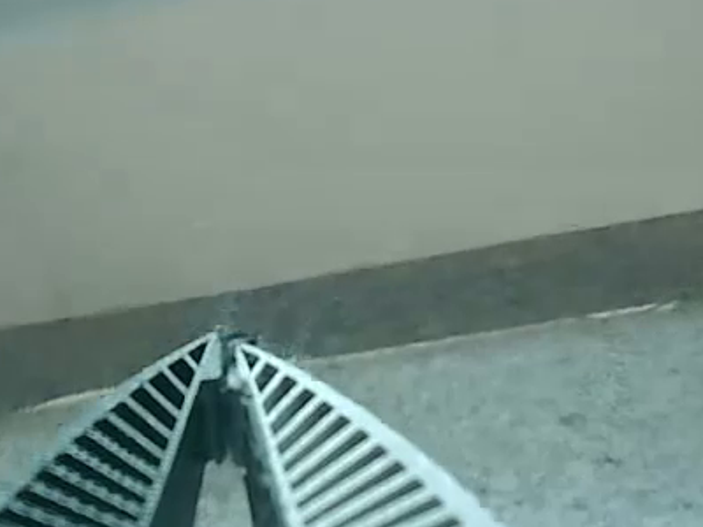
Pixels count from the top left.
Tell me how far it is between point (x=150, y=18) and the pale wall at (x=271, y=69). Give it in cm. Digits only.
7.8
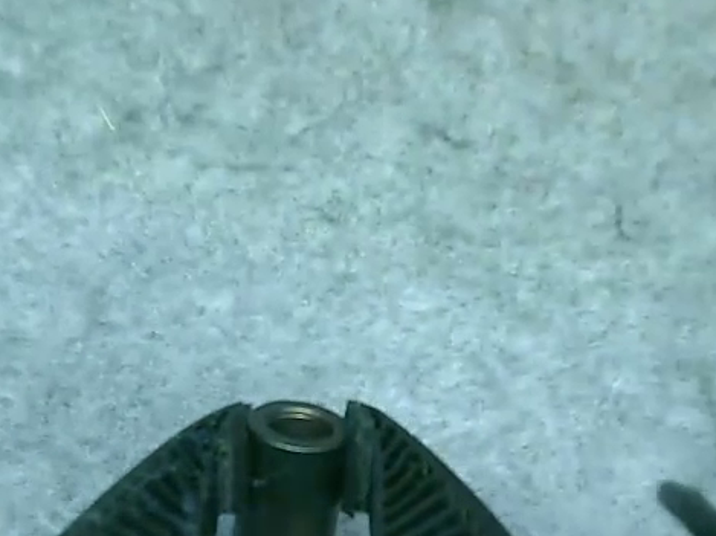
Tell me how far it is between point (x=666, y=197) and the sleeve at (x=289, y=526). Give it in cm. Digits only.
10.6
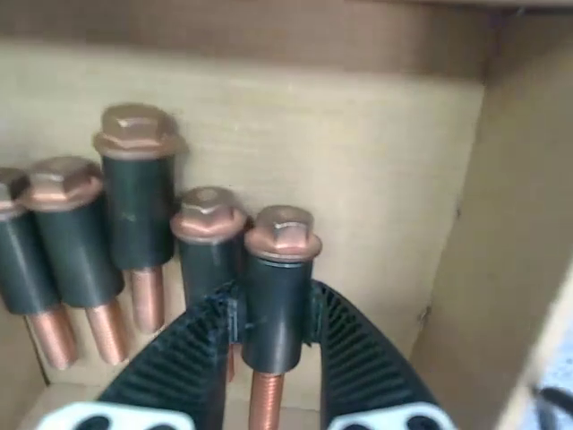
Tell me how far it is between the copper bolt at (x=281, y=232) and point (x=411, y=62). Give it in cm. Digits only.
5.5
